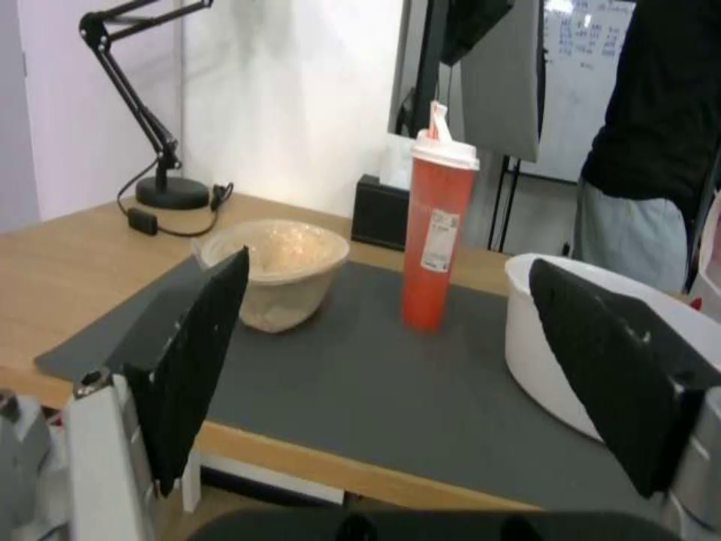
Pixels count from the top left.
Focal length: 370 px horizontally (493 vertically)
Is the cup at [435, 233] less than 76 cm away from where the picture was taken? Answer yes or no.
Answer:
Yes.
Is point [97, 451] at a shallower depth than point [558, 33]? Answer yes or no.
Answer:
Yes.
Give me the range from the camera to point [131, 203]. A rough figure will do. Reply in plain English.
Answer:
The z-distance from the camera to point [131, 203] is 74 cm.
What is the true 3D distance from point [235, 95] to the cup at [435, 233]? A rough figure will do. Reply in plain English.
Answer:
The 3D distance between point [235, 95] and the cup at [435, 233] comes to 68 cm.
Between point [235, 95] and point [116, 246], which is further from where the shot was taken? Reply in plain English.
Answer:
Of point [116, 246] and point [235, 95], the one sitting further away is point [235, 95].
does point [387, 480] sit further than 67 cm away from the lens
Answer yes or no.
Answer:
No.
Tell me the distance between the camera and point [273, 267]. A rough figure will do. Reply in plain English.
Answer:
The scene depth at point [273, 267] is 50 cm.
